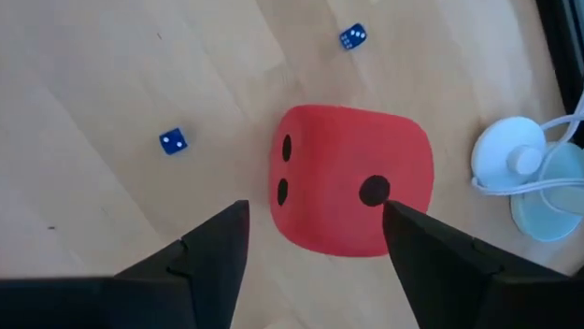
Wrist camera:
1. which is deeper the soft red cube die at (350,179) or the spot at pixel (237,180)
The spot at pixel (237,180).
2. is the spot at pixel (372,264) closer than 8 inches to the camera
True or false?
False.
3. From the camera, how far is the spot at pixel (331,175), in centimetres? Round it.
16 centimetres.
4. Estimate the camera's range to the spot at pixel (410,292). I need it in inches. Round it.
3 inches.
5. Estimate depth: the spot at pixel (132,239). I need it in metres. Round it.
0.21 metres.
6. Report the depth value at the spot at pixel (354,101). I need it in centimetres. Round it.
24 centimetres.
